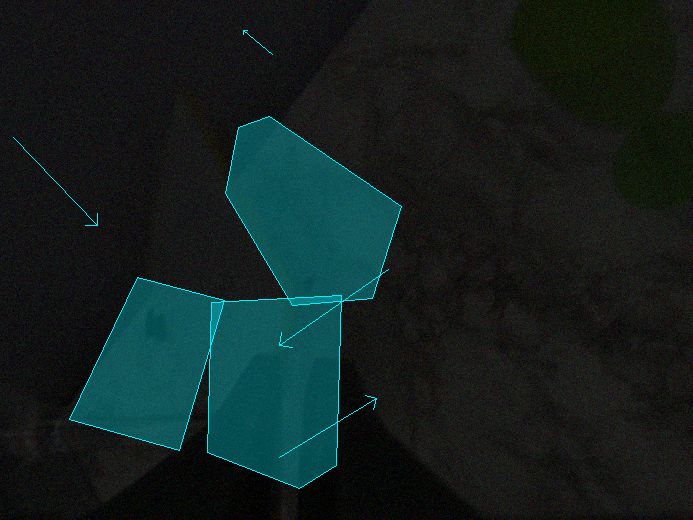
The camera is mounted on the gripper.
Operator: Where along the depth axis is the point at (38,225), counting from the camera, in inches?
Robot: around 31.2 in
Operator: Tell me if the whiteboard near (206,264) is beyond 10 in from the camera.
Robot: yes
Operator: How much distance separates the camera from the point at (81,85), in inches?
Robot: around 29.8 in
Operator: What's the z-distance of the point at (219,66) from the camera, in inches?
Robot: around 32.6 in
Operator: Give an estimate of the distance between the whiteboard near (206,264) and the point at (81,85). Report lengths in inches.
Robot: around 9.2 in
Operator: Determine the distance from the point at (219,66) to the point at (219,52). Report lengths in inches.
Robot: around 0.6 in
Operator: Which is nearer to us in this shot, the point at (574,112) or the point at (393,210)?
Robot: the point at (574,112)
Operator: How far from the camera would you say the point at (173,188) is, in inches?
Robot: around 29.0 in
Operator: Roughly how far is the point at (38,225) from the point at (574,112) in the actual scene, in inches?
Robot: around 21.3 in
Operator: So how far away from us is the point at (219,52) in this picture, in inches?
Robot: around 32.3 in
